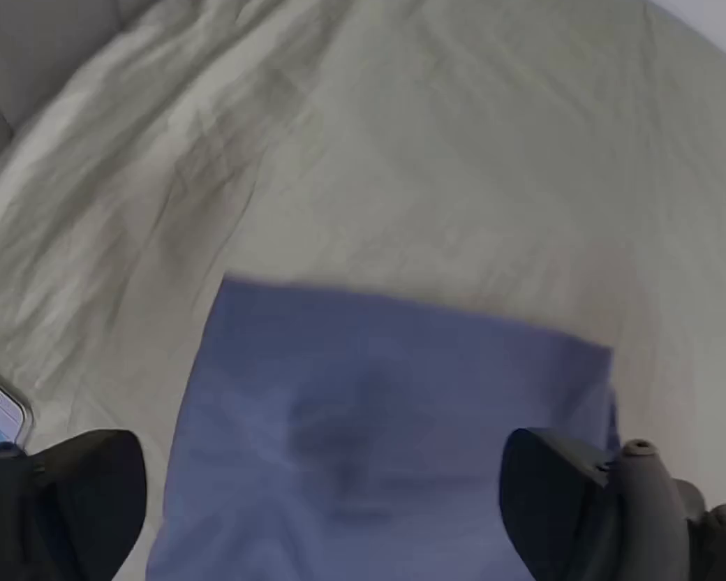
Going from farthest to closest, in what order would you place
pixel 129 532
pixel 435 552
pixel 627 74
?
1. pixel 627 74
2. pixel 435 552
3. pixel 129 532

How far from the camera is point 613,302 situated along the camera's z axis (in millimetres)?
264

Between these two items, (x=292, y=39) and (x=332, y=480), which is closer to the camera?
(x=332, y=480)

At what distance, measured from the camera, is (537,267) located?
0.264m

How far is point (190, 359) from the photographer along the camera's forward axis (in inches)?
8.26

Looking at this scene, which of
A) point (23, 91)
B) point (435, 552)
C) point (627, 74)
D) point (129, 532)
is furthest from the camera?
point (627, 74)

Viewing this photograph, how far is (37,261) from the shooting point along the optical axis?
21.0cm

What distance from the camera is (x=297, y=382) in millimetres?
211

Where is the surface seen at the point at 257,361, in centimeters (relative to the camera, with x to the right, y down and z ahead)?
(-5.8, 4.0, 21.3)

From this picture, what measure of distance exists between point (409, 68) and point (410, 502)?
341 mm

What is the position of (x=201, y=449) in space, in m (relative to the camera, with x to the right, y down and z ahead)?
(-0.085, 0.088, 0.193)

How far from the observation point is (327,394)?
21.2cm

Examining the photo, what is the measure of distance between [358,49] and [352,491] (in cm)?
35.7

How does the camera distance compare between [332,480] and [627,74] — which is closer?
[332,480]

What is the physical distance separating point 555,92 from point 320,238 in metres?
0.300

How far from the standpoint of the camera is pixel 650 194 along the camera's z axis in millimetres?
316

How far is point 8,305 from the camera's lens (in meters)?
0.195

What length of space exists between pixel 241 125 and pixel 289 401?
0.204 meters

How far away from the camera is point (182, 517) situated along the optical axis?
0.176 metres

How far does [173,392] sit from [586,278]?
287mm

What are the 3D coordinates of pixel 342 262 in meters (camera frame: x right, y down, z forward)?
(-0.013, -0.017, 0.245)

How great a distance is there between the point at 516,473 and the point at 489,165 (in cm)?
24.9

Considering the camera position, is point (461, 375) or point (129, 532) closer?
point (129, 532)
